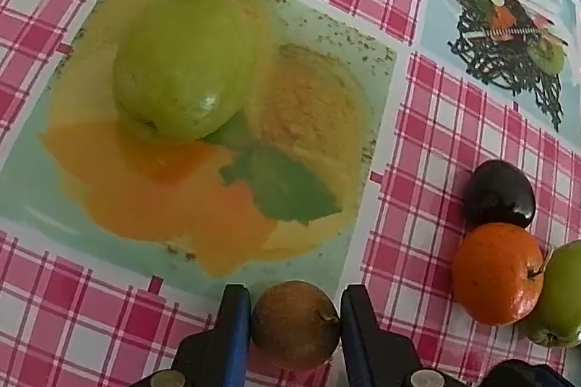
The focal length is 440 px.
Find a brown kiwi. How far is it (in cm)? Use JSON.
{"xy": [294, 325], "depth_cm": 11.5}
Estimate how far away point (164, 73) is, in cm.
10.5
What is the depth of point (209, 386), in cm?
7.9
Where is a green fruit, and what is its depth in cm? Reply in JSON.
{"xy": [182, 71], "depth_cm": 10.6}
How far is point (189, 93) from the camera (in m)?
0.108
